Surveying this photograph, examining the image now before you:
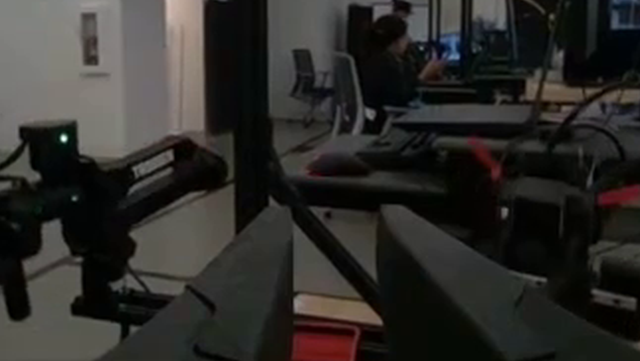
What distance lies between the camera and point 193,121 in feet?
18.58

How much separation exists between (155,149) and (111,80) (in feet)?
14.67

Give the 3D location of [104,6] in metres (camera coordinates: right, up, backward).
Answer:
(-1.759, 1.407, -5.059)

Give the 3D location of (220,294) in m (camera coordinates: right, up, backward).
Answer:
(-0.011, -0.013, -0.074)

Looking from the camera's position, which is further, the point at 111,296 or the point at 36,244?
the point at 111,296

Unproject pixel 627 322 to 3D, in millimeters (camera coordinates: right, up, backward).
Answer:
(253, -116, -566)

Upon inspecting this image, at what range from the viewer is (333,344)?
75.9 centimetres

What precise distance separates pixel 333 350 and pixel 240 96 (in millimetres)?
307

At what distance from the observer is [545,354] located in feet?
0.21

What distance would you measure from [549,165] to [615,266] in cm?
11.6

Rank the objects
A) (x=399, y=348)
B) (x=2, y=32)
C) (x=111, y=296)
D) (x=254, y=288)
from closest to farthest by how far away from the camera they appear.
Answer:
(x=254, y=288), (x=399, y=348), (x=111, y=296), (x=2, y=32)

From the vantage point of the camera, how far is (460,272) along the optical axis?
82 mm

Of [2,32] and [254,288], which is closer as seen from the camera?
[254,288]

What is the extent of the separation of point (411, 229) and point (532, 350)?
33 mm

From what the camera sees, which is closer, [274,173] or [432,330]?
[432,330]

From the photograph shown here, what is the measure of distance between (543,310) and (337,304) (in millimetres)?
877

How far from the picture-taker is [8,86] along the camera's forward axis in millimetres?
5148

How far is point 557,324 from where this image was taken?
70mm

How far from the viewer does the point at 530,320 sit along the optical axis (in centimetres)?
7.1

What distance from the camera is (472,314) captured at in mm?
72

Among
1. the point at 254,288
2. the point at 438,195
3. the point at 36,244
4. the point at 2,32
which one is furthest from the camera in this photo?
the point at 2,32

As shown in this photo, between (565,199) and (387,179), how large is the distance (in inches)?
24.45

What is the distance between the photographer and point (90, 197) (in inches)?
33.34
